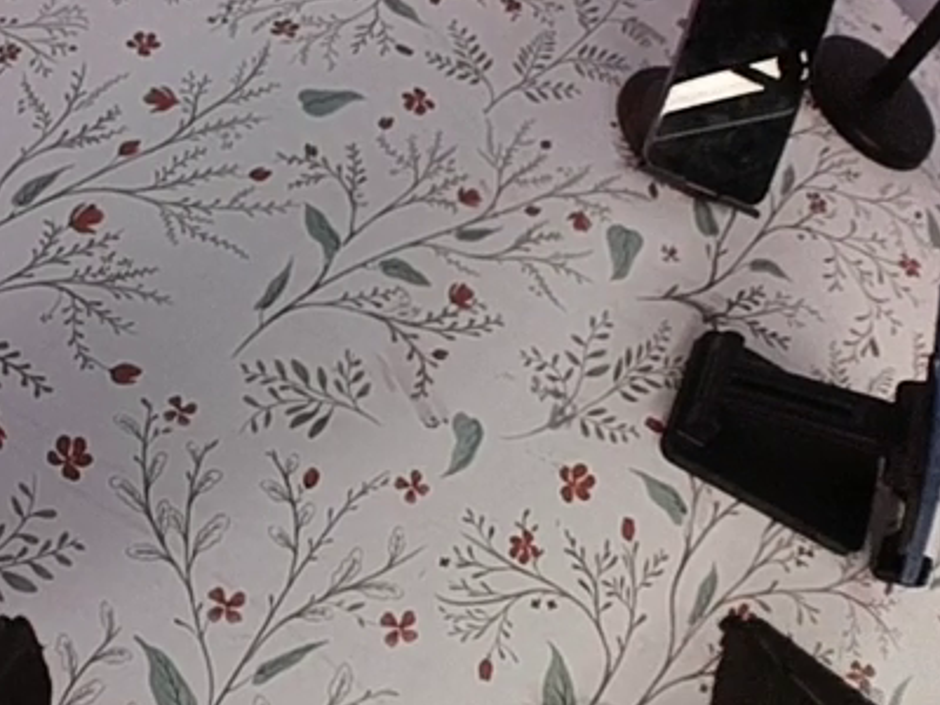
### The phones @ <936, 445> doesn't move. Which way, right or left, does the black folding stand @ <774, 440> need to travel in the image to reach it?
right

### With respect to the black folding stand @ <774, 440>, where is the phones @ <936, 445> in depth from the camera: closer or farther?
closer

